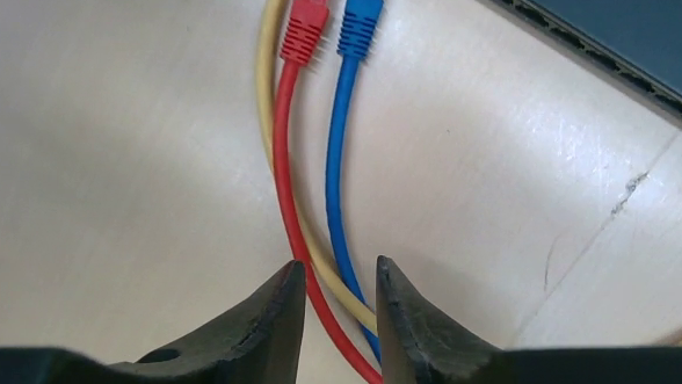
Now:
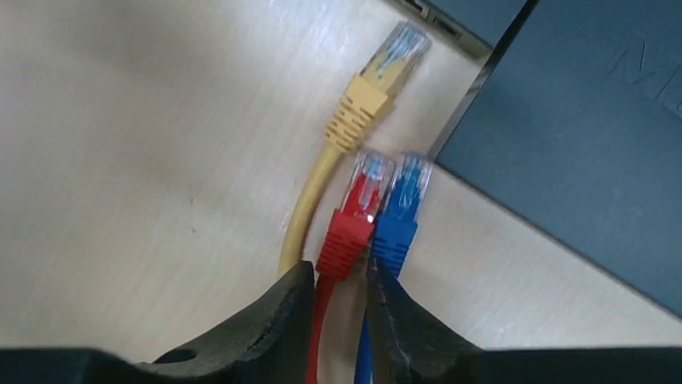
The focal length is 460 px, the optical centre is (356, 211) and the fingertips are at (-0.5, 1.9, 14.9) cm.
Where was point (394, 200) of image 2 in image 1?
out of view
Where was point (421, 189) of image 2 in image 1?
out of view
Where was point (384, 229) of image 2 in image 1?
[353, 3]
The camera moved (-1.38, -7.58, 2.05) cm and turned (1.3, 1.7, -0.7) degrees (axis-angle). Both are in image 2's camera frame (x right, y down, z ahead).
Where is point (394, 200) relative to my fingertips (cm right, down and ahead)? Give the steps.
Match in image 1: out of view, so can't triangulate
Depth by eye ~ 14.5 cm
Right of the camera = (x - centre x) * depth / focal length = (394 - 356) * 14.5 / 460 = 1.2 cm
Down from the camera = (y - centre y) * depth / focal length = (200 - 211) * 14.5 / 460 = -0.3 cm
From the fingertips = (right, down, depth) - fingertips = (1.2, -0.3, 14.5) - (-0.5, 1.9, 14.9) = (1.7, -2.2, -0.4) cm
Between the fingers? maybe
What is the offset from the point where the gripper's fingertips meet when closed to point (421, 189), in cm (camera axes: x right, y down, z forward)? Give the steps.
Match in image 1: out of view, so can't triangulate
Depth by eye ~ 14.6 cm
Right of the camera = (x - centre x) * depth / focal length = (421 - 356) * 14.6 / 460 = 2.1 cm
Down from the camera = (y - centre y) * depth / focal length = (189 - 211) * 14.6 / 460 = -0.7 cm
From the fingertips = (right, down, depth) - fingertips = (2.1, -0.7, 14.6) - (-0.5, 1.9, 14.9) = (2.6, -2.6, -0.3) cm
Between the fingers? no
